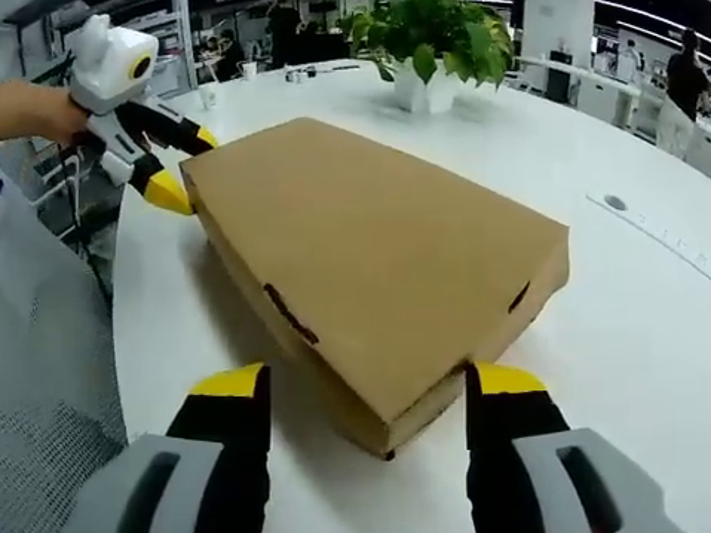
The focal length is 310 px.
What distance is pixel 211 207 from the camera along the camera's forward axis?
0.617ft

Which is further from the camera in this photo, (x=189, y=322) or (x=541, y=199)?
(x=541, y=199)

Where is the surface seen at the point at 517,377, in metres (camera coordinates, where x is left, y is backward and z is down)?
(-0.054, -0.091, 0.039)

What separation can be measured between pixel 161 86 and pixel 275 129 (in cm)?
211.8

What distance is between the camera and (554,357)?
19.1 centimetres

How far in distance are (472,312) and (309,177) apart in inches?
5.64

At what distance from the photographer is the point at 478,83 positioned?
56.7cm

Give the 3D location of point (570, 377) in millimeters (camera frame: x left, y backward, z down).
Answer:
(-152, -176, 85)

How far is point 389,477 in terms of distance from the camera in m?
0.150

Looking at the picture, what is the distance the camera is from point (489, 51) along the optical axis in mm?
454

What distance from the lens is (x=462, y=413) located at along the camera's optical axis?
0.174 m

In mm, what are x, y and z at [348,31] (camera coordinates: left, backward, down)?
(20, -536, -501)

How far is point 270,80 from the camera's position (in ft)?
3.580

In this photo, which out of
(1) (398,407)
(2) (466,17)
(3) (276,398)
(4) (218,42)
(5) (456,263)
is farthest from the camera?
(4) (218,42)

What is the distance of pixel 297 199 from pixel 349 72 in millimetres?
1201

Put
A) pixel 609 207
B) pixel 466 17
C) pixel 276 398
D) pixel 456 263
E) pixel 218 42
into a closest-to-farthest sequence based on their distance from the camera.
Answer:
pixel 456 263 < pixel 276 398 < pixel 609 207 < pixel 466 17 < pixel 218 42

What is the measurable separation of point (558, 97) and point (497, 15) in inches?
180.33

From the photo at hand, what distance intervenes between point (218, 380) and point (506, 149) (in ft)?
1.746

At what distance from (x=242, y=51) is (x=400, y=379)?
588.8cm

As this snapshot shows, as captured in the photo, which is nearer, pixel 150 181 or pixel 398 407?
pixel 398 407

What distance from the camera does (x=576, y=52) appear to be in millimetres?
3172

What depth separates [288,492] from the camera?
144mm

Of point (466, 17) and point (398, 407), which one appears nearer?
point (398, 407)
